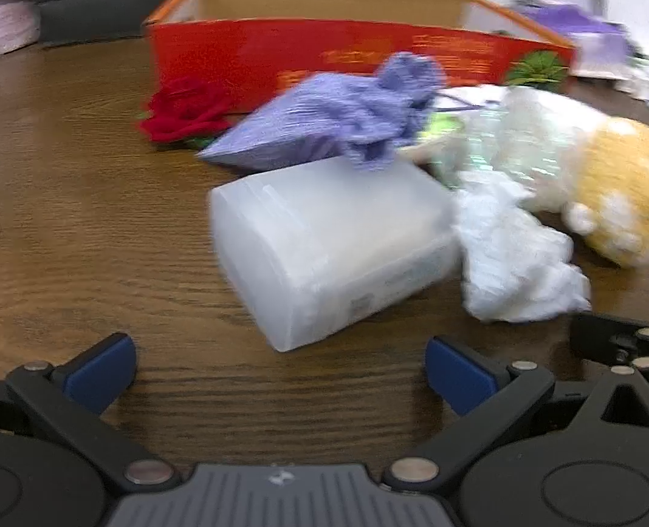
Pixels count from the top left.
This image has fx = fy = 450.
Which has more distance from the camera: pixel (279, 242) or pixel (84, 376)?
pixel (279, 242)
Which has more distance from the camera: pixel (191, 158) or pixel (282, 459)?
pixel (191, 158)
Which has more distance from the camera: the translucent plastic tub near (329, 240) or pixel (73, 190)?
pixel (73, 190)
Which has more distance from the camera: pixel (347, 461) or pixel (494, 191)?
pixel (494, 191)
